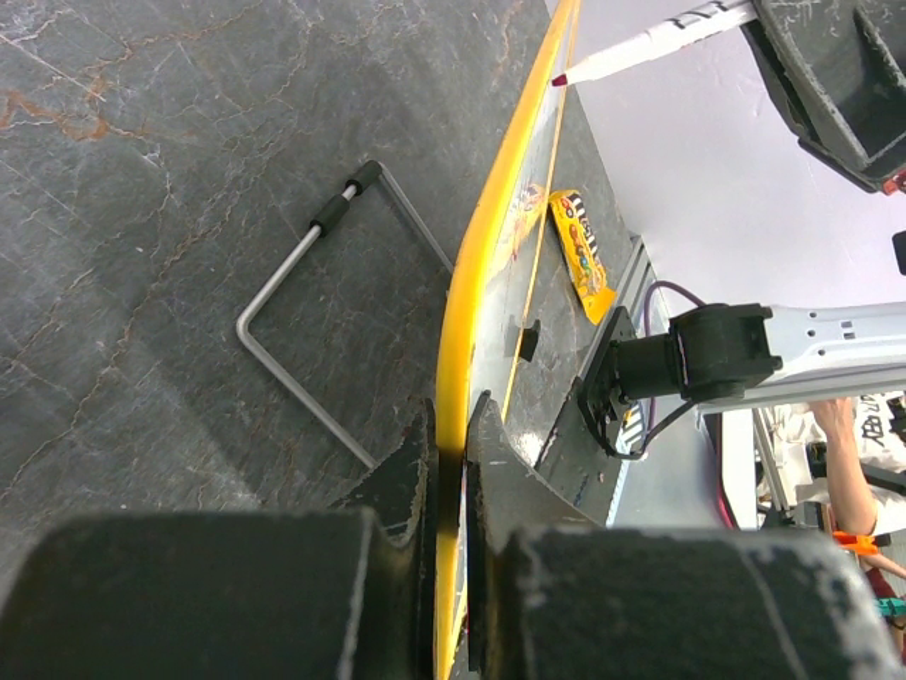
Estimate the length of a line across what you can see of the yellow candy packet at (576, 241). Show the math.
Real size ≈ 14.3 cm
Endpoints: (559, 191), (604, 317)
Apparent size = sqrt((604 - 559)^2 + (317 - 191)^2) = 134 px
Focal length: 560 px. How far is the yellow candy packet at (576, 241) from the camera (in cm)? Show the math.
Depth = focal length * real size / apparent size = 560 * 14.3 / 134 = 59.8 cm
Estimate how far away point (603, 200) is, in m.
0.71
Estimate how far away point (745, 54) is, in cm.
65.4
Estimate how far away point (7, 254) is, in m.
0.17
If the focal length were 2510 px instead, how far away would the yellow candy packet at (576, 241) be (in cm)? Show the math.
Depth = focal length * real size / apparent size = 2510 * 14.3 / 134 = 267.9 cm
